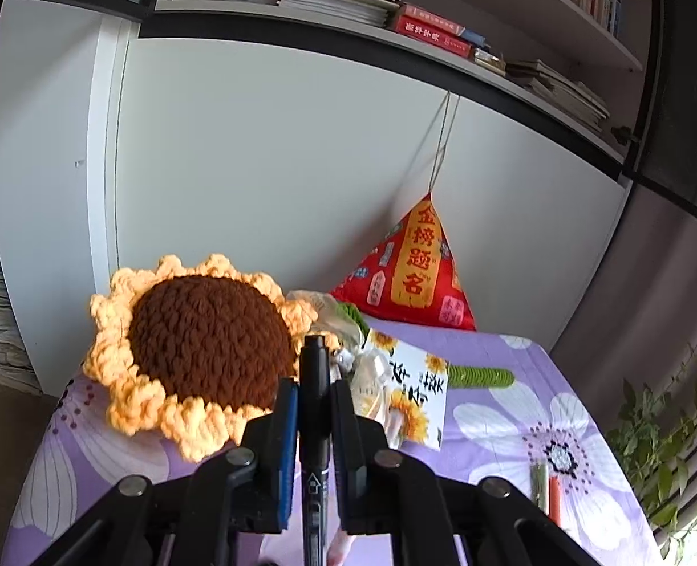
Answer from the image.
what depth is pixel (97,463) at 17.6 cm.
what depth is pixel (311,123) at 48.3 cm.
I'm trying to tell which is farther from the camera, pixel (66,126) or pixel (364,41). Pixel (364,41).
Which one is closer to the lens, pixel (569,210) or pixel (426,377), in this image? Pixel (426,377).
What is the distance between pixel (426,377) and pixel (311,123), measured point to point? 38.7 cm.
depth of pixel (521,139) 54.8 cm.
